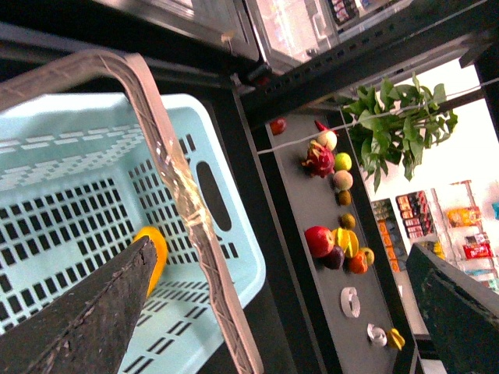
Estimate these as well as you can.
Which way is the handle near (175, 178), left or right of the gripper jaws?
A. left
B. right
A.
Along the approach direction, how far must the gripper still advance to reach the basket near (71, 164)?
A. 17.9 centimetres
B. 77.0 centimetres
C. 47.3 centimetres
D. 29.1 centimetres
D.
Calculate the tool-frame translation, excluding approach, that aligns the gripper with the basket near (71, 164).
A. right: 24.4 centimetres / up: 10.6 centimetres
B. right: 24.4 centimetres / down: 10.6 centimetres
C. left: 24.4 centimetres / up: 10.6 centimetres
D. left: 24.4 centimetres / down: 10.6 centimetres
D.
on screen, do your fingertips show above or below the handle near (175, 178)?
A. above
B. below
B.
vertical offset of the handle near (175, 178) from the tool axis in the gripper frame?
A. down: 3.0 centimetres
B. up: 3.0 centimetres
A.
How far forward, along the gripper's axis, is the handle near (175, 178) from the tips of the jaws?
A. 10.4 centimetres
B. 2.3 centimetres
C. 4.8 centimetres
A.
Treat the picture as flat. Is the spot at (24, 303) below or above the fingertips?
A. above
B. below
B.
